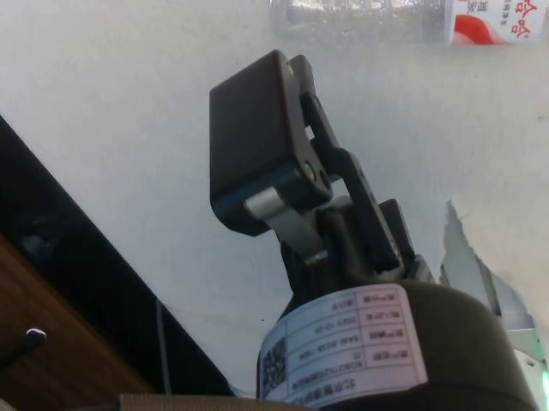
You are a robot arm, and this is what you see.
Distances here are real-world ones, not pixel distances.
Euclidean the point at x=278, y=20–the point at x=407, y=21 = 90 mm.
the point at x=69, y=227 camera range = 656 mm.
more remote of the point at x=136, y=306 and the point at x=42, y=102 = The point at x=136, y=306.
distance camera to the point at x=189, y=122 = 457 mm.
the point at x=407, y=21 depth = 361 mm.
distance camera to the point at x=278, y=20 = 379 mm.
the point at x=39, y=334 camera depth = 844 mm.
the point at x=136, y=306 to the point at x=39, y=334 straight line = 205 mm.
